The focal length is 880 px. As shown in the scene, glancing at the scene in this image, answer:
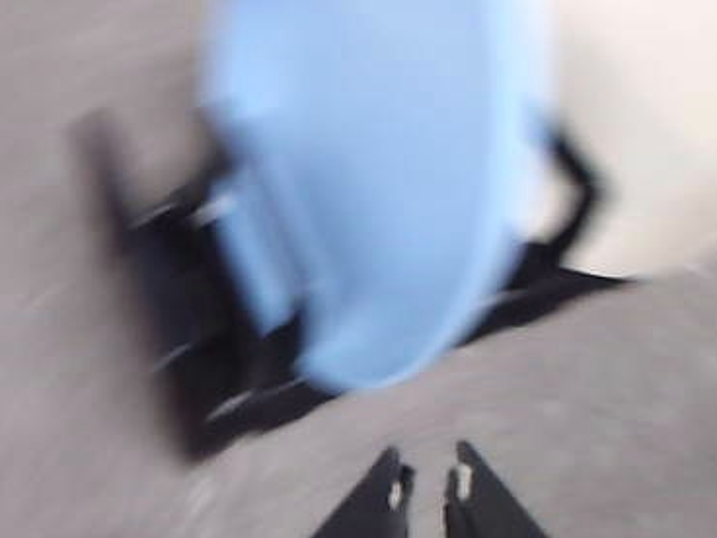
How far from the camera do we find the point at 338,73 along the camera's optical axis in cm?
36.0

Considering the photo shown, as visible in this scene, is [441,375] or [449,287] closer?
[449,287]

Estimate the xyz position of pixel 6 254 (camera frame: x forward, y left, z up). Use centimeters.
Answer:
(41.9, 15.9, 0.7)

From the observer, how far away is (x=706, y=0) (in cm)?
35.5

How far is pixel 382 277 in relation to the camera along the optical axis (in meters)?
0.349

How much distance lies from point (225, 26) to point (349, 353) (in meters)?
0.152

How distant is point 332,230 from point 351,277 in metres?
0.022

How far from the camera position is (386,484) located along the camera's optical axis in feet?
0.371

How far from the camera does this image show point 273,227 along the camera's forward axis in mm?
377

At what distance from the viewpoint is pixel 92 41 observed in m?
0.508

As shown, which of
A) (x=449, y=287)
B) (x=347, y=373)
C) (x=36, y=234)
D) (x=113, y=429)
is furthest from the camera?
(x=36, y=234)

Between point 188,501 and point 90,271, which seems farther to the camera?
point 90,271

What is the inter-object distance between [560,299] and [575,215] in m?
0.045

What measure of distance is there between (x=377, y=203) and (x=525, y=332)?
104 mm

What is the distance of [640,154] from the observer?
1.257 ft

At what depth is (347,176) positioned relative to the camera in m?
0.360

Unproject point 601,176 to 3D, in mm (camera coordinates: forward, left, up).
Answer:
(361, -101, 39)

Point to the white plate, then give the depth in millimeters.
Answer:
[696, 30], 359 millimeters
